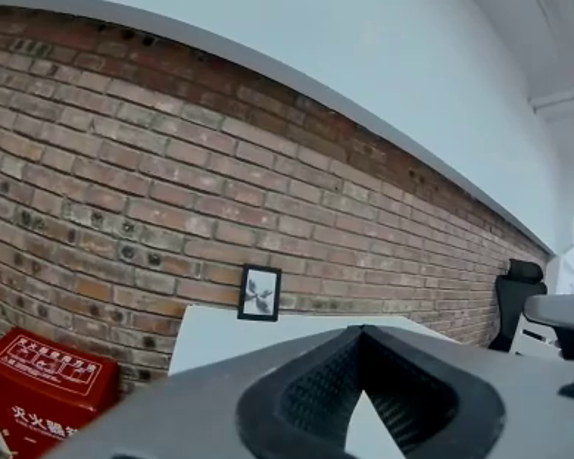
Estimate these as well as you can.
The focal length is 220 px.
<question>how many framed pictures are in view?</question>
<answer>Just one</answer>
<question>Find the distance between the table located at <215, 336> and the camera. Measure in cm.</question>
<answer>48.4</answer>
<question>Estimate depth: the point at <496, 74>. Measure in cm.</question>
<answer>86.3</answer>
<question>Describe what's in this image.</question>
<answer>A wide-angle wrist-camera view shows a dark gripper in front of a white surface with a small black-framed picture, a brick wall behind it, a red box with white Chinese text at left and a black office chair at right.</answer>
